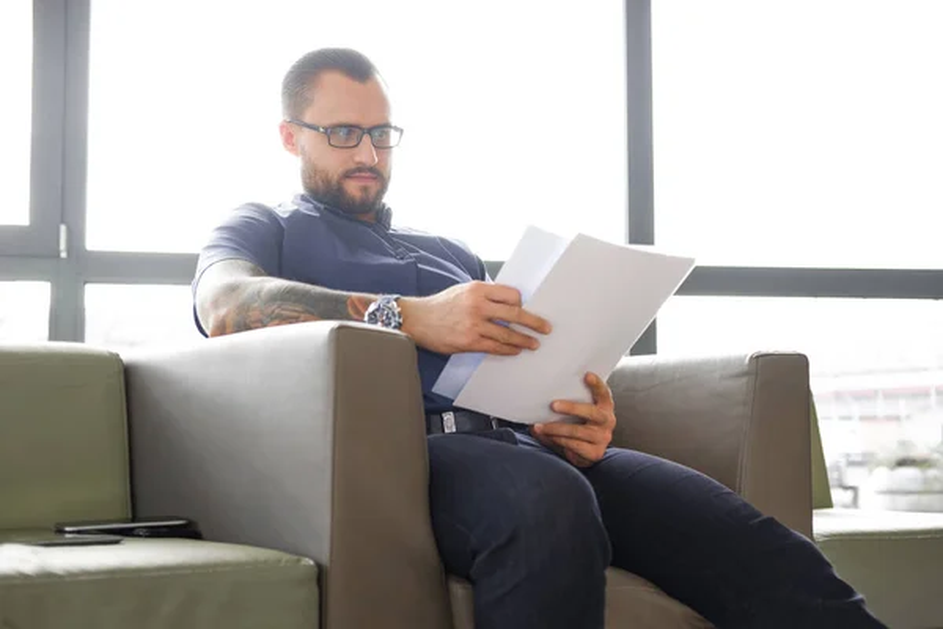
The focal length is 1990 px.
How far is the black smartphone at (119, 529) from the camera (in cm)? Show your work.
Edges: (55, 527), (200, 531)
Physical size across the line of sight ≈ 20.5 cm
Size in the image = √((200 - 55)² + (531 - 527)²) = 145 px
Depth = focal length · physical size / size in the image = 1990 · 20.5 / 145 = 281.3 cm
